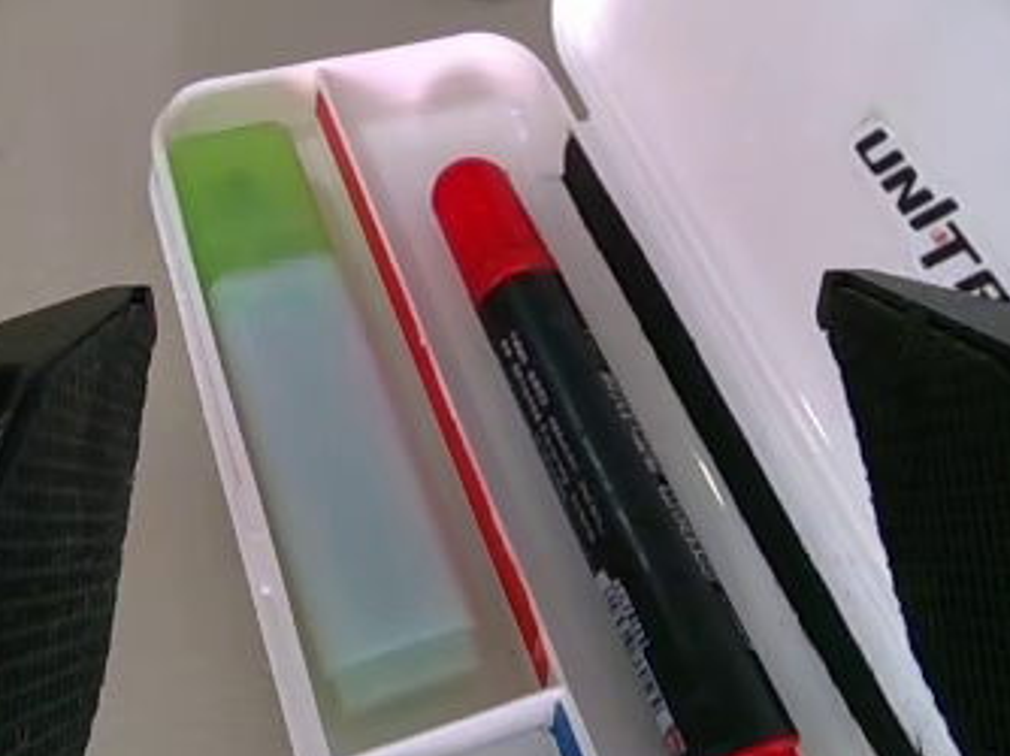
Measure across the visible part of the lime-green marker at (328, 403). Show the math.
Physical span ≈ 2.5 cm
Edges: (245, 434), (384, 384)
Span in the image = √((384 - 245)² + (434 - 384)²) = 148 px
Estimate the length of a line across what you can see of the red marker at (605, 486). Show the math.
Physical span ≈ 1.7 cm
Edges: (564, 507), (654, 462)
Span in the image = √((654 - 564)² + (507 - 462)²) = 101 px
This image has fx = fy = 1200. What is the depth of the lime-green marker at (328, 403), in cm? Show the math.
Distance = focal length × physical span / span in the image = 1200 × 2.5 / 148 = 20.3 cm
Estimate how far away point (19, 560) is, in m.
0.070
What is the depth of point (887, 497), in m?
0.092
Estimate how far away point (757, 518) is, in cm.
20.5
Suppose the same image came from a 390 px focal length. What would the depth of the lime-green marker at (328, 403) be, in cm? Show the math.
Distance = focal length × physical span / span in the image = 390 × 2.5 / 148 = 6.6 cm
